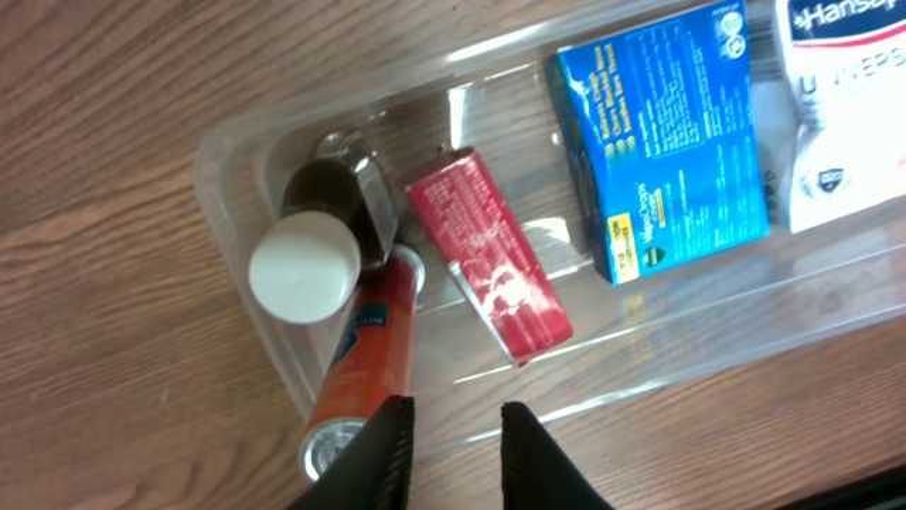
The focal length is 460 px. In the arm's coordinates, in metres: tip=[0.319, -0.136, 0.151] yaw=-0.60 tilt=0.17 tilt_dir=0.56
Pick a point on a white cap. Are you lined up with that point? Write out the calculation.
White cap: at (306, 259)
Where the gripper would land: (432, 231)
Gap right in the image ≈ -0.038 m
Gap up in the image ≈ 0.021 m (measured in the arm's xy plane; from this camera angle, the point appears below the landing spot)
Image right, in the arm's axes = (cos(yaw), sin(yaw)) = (cos(-0.60), sin(-0.60)) = (0.825, -0.565)
Image up, in the arm's axes = (-sin(yaw), cos(yaw)) = (0.565, 0.825)
Move = gap right * image right + gap up * image up = -0.038 * (0.825, -0.565) + 0.021 * (0.565, 0.825) = (-0.019, 0.039) m
New position = tip + move = (0.319, -0.136) + (-0.019, 0.039) = (0.300, -0.097) m
Length of the move = sqrt((-0.019)^2 + 0.039^2) = 0.043 m
Lined up (within 0.02 m)? 0.043 >= 0.02, so no
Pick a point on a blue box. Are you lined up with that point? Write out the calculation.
Blue box: at (649, 85)
Where the gripper would land: (432, 231)
Gap right in the image ≈ 0.094 m
Gap up in the image ≈ 0.074 m
Image right, in the arm's axes = (cos(yaw), sin(yaw)) = (cos(-0.60), sin(-0.60)) = (0.825, -0.565)
Image up, in the arm's axes = (-sin(yaw), cos(yaw)) = (0.565, 0.825)
Move = gap right * image right + gap up * image up = 0.094 * (0.825, -0.565) + 0.074 * (0.565, 0.825) = (0.119, 0.008) m
New position = tip + move = (0.319, -0.136) + (0.119, 0.008) = (0.438, -0.128) m
Length of the move = sqrt(0.119^2 + 0.008^2) = 0.119 m
Lined up (within 0.02 m)? 0.119 >= 0.02, so no
